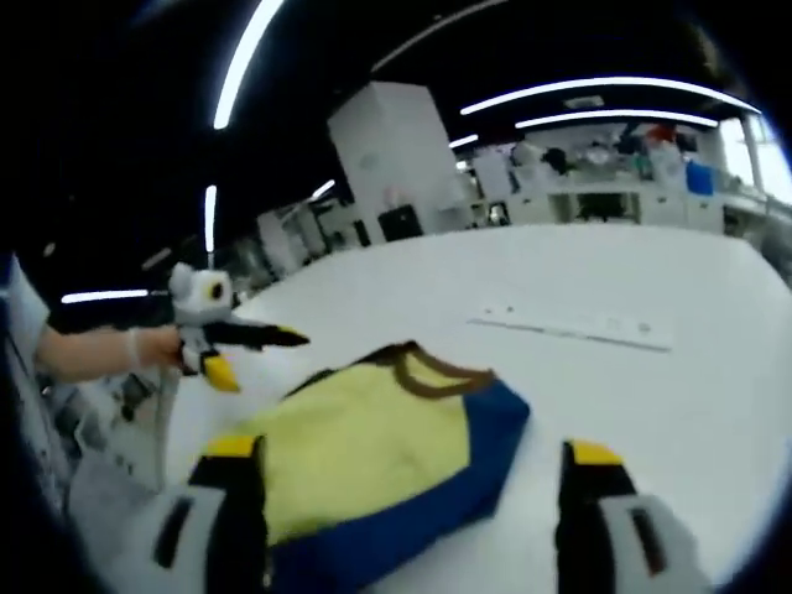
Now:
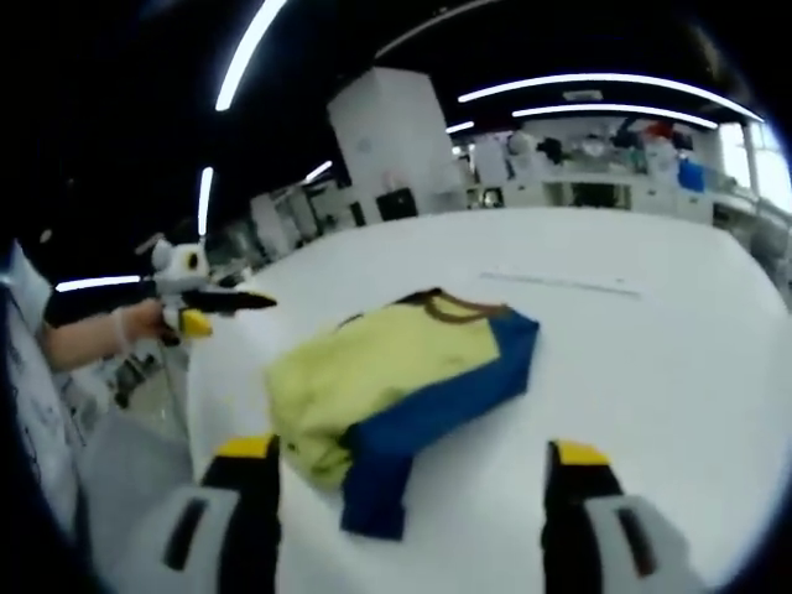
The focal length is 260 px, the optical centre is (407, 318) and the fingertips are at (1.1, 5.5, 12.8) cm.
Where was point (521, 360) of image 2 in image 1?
[501, 465]
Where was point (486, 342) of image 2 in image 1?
[461, 433]
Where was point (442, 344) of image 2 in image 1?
[411, 430]
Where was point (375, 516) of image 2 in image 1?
out of view
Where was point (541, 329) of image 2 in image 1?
[533, 412]
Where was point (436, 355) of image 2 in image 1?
[403, 447]
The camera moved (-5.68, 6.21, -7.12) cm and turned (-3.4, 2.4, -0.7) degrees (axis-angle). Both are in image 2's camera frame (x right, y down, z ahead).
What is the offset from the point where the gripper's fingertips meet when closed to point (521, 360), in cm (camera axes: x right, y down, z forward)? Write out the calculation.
In image 1: (501, 465)
Lens distortion: too large to triangulate
Estimated depth ≈ 22.9 cm
Right of the camera ≈ 10.9 cm
Down from the camera ≈ 4.1 cm
From the fingertips = (right, down, depth) − fingertips = (10.9, 4.1, 22.9) − (1.1, 5.5, 12.8) = (9.8, -1.4, 10.1) cm
Is that point where the fingertips would close? no
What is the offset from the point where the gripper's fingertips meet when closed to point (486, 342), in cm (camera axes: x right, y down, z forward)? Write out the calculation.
In image 1: (461, 433)
Lens distortion: too large to triangulate
Estimated depth ≈ 29.3 cm
Right of the camera ≈ 9.3 cm
Down from the camera ≈ 2.8 cm
From the fingertips = (right, down, depth) − fingertips = (9.3, 2.8, 29.3) − (1.1, 5.5, 12.8) = (8.2, -2.7, 16.5) cm
Is that point where the fingertips would close? no
